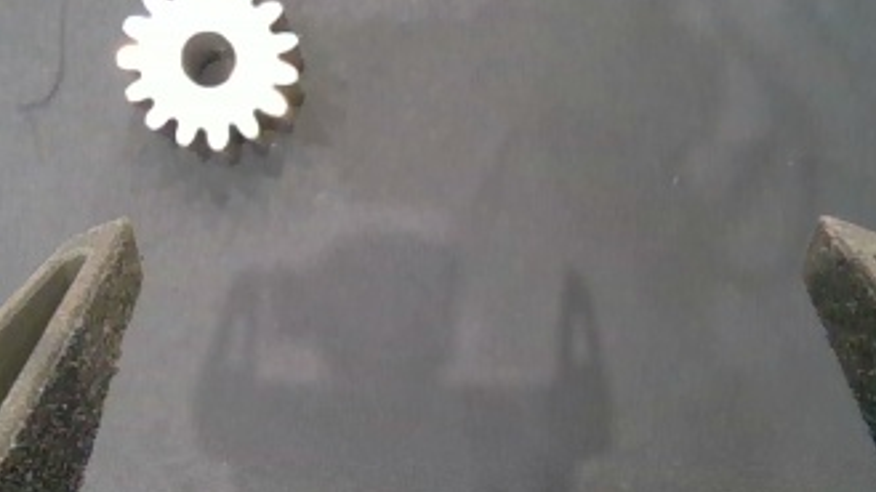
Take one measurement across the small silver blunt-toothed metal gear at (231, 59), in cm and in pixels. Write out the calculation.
Real size ≈ 4.8 cm
Edge pixels: (118, 59), (294, 59)
Apparent size = 294 - 118 = 176 px
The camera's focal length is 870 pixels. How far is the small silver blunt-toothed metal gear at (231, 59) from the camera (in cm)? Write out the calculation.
Depth = focal length * real size / apparent size = 870 * 4.8 / 176 = 23.7 cm
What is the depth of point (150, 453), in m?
0.276
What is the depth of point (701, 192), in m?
0.277
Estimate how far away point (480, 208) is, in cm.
27.5
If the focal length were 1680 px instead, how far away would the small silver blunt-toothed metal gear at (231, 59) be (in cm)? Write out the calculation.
Depth = focal length * real size / apparent size = 1680 * 4.8 / 176 = 45.8 cm
